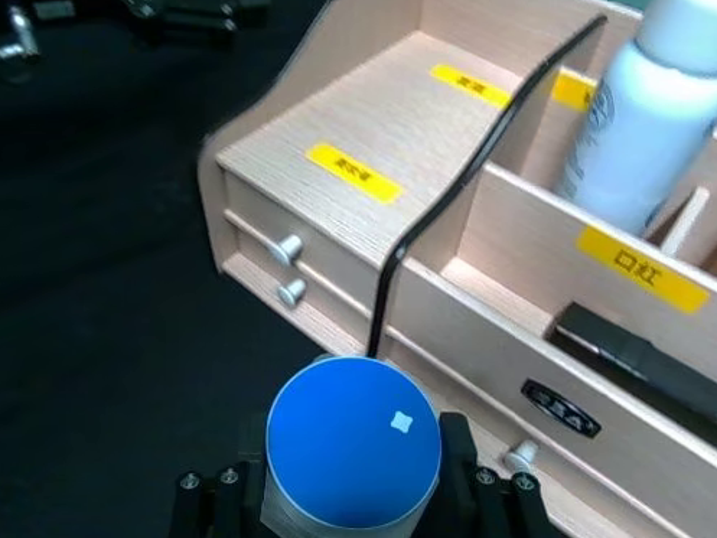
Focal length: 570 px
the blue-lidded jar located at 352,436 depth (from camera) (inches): 6.0
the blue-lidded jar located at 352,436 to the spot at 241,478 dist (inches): 1.2
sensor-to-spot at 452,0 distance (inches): 13.1
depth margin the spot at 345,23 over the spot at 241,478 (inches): 6.2
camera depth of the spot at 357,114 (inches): 11.8
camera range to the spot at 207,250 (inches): 12.4
